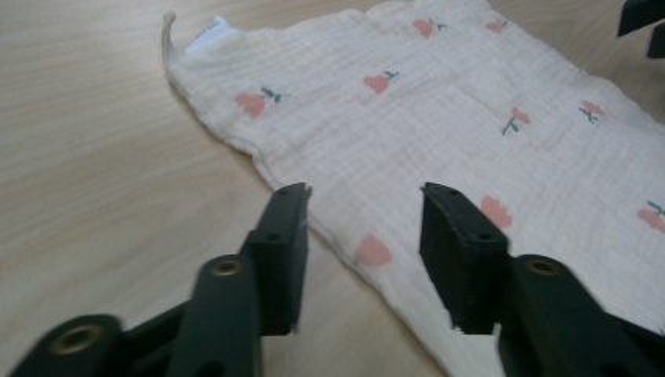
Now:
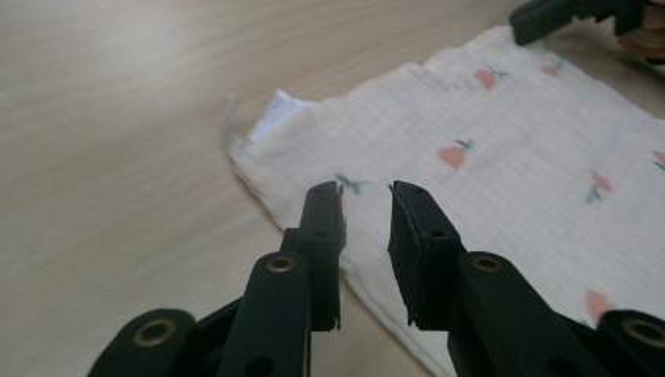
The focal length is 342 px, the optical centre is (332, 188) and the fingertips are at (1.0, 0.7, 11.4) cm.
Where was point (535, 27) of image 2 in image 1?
out of view
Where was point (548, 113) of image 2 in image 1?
[482, 60]
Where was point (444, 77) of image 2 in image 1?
[382, 23]
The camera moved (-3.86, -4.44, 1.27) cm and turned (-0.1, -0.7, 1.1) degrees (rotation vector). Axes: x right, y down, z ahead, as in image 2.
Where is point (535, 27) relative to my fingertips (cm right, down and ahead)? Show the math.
Match in image 1: out of view, so can't triangulate
Estimated depth ~ 26.5 cm
Right of the camera ~ 15.9 cm
Down from the camera ~ -12.7 cm
From the fingertips = (right, down, depth) - fingertips = (15.9, -12.7, 26.5) - (1.0, 0.7, 11.4) = (14.9, -13.4, 15.1) cm
Between the fingers? no
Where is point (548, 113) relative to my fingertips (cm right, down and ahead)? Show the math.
Match in image 1: (482, 60)
Lens distortion: small
Corrected for the turn = (482, 60) rotated by (0.1, 0.7, -1.1) degrees = (485, 56)
Shift in x = 485 - 548 = -63 px
Pixels from centre = 485 - 332 = 153 px
Depth = (focal length * move right - pixels from centre * move ahead) / shift = (342 * (-3.86) - 153 * 1.27) / (-63) = (-1320.12 - 194.31) / (-63) = -1514.43 / (-63) = 24.0 cm
Right of the camera = (x - centre x) * depth / focal length = (548 - 332) * 24.0 / 342 = 15.2 cm
Down from the camera = (y - centre y) * depth / focal length = (113 - 188) * 24.0 / 342 = -5.3 cm
From the fingertips = (right, down, depth) - fingertips = (15.2, -5.3, 24.0) - (1.0, 0.7, 11.4) = (14.2, -6.0, 12.6) cm
Between the fingers? no
